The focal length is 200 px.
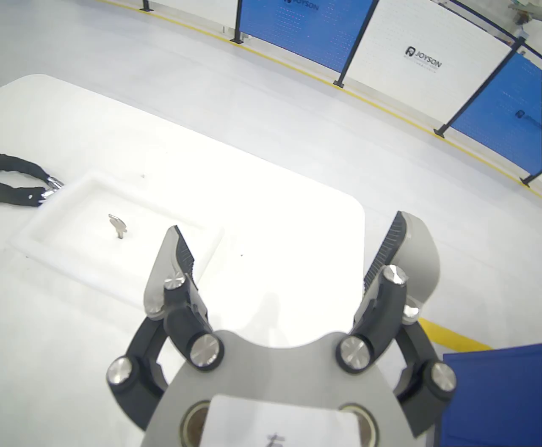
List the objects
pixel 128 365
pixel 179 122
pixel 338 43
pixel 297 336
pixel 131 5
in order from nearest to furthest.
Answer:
pixel 128 365 < pixel 297 336 < pixel 179 122 < pixel 338 43 < pixel 131 5

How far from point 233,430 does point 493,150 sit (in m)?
3.407

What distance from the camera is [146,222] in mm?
350

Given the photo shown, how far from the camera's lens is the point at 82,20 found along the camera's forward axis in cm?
203.4

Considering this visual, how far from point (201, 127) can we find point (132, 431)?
5.355ft

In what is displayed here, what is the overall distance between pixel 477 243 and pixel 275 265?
2.009m

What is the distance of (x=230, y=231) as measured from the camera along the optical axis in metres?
0.387

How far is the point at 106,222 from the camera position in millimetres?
335

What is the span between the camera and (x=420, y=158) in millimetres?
1996

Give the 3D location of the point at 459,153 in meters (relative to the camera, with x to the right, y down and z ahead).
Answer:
(2.216, -0.756, 2.279)

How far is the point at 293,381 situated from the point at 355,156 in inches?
76.46

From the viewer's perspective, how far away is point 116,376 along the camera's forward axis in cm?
6.4

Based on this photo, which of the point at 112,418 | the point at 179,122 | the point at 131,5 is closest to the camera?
the point at 112,418

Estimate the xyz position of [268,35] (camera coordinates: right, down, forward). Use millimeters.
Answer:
(-31, -2242, 2394)

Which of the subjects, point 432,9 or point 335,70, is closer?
point 432,9

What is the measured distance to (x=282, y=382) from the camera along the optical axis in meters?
0.053

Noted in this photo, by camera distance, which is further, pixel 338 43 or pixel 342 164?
pixel 338 43

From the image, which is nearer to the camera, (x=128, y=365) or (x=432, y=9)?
(x=128, y=365)

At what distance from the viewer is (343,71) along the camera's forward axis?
236.6 centimetres

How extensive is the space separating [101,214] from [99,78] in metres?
1.965

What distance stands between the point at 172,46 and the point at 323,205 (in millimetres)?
2718

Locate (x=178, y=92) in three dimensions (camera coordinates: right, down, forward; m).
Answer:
(-0.782, -1.059, 1.662)

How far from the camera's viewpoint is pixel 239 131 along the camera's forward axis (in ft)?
5.175
